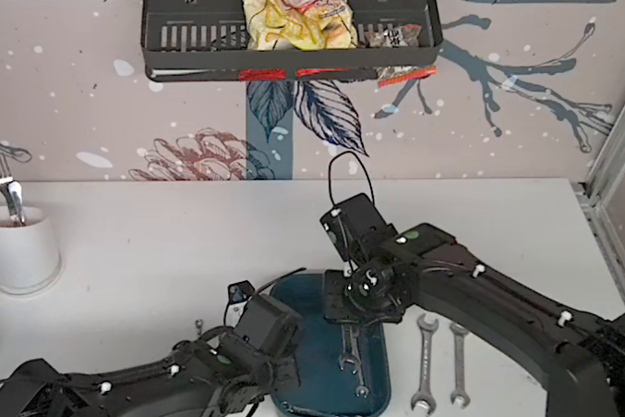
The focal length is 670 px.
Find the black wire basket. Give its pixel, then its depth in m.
(191, 30), 0.961 m
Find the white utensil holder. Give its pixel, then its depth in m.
(22, 260), 1.029 m
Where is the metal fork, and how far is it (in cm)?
(10, 187), 107.7 cm
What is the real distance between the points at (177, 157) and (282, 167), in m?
0.195
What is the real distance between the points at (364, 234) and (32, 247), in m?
0.522
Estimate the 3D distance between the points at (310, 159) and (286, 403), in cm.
48.5
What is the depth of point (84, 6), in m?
1.021
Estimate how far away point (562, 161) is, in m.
1.237
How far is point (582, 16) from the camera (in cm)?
104.8
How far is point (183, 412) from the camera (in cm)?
63.6
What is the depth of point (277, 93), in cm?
115.2
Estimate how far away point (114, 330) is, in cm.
102.9
